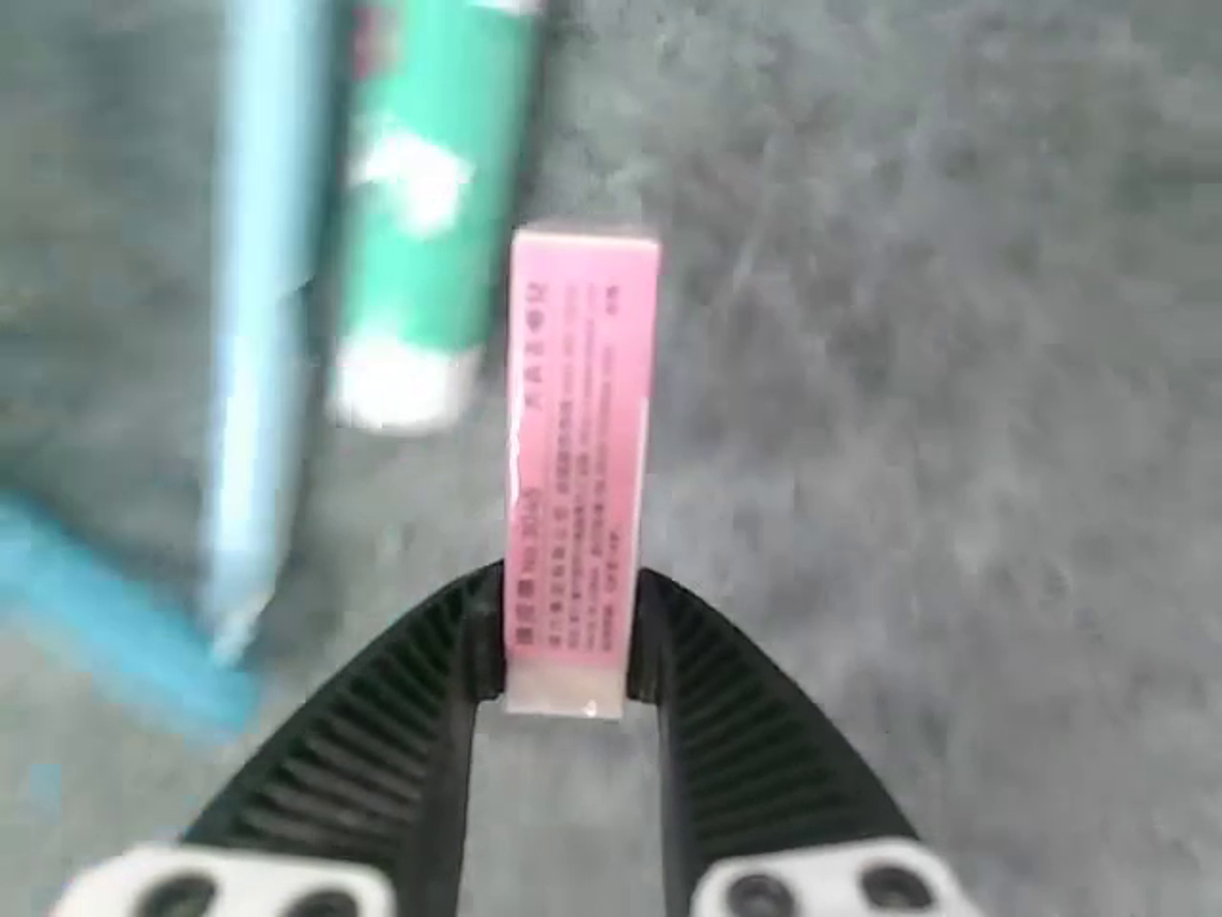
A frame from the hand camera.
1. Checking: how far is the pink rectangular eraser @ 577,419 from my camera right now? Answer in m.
It's about 0.104 metres away.
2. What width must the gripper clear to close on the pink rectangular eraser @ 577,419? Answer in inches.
0.7 inches, roughly.
